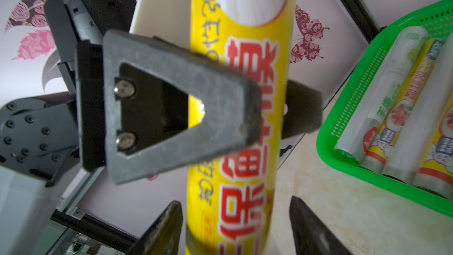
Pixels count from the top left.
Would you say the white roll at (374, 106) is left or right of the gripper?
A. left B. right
B
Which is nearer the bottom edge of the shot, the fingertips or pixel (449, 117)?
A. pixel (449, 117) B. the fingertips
B
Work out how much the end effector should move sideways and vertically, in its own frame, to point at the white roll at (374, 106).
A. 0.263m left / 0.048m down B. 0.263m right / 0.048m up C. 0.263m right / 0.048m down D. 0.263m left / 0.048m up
C
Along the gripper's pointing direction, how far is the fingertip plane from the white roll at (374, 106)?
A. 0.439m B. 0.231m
B
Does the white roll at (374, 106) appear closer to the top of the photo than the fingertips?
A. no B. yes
B
